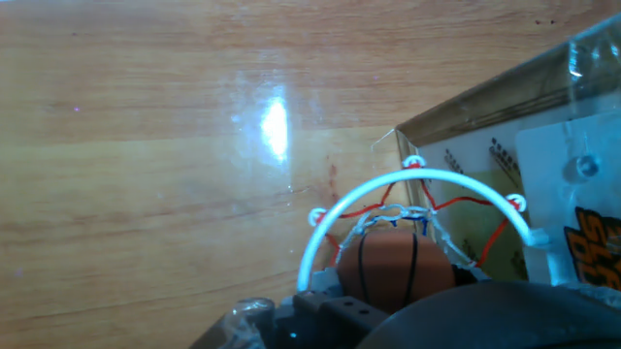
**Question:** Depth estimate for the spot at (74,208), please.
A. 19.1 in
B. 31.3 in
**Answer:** A

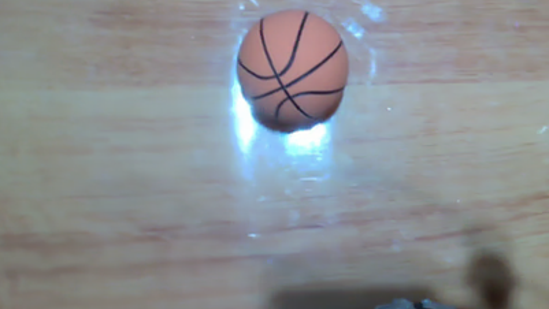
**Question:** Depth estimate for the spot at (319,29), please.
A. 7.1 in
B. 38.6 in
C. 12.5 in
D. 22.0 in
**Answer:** C

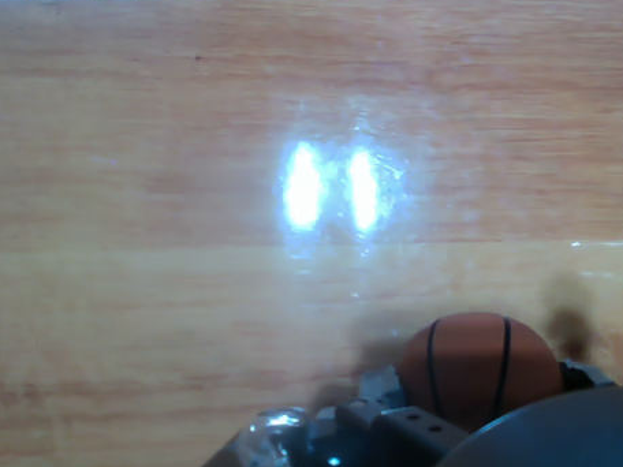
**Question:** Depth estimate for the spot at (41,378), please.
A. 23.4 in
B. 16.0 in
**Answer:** B

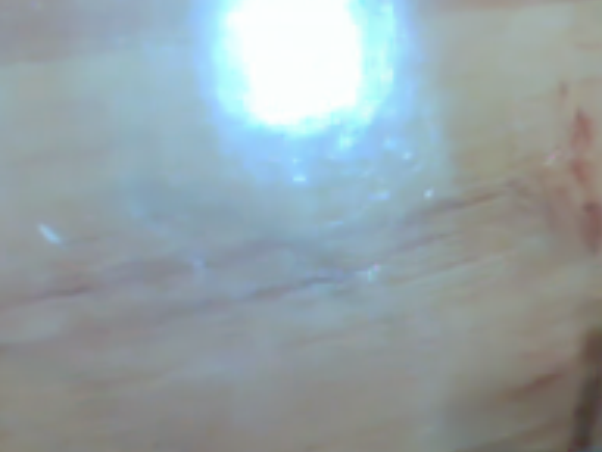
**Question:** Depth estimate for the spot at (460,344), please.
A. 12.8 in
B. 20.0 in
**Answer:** B

